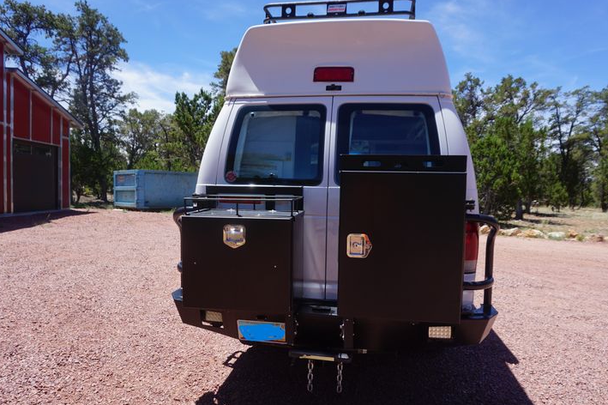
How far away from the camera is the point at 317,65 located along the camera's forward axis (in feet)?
10.8

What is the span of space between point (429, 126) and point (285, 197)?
4.12 ft

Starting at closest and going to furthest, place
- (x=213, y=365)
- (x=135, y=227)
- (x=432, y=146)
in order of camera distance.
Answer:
(x=432, y=146) < (x=213, y=365) < (x=135, y=227)

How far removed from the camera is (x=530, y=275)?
8.19m

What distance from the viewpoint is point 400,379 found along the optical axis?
361cm

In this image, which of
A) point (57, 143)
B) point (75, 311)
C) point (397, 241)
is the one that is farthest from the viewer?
point (57, 143)

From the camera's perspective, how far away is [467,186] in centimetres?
290

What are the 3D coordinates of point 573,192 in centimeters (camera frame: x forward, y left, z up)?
(3976, -2583, 93)

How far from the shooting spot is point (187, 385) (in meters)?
3.33

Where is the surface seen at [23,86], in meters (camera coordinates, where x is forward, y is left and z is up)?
(15.47, 10.87, 4.50)

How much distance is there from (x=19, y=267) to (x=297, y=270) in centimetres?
668

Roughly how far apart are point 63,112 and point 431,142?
19164 millimetres

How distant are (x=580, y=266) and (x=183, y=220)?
1013 centimetres

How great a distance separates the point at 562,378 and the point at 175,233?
36.3ft

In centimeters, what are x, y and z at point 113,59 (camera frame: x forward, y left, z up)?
(3560, 1684, 1262)

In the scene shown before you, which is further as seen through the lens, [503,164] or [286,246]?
[503,164]

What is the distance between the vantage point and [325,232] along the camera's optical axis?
9.59 feet

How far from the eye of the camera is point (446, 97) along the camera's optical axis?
3.19m

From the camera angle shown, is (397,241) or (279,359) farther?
(279,359)

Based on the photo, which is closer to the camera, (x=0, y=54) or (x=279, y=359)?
(x=279, y=359)

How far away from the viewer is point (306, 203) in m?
2.98

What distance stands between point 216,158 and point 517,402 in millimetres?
3117

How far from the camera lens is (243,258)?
2.47 metres
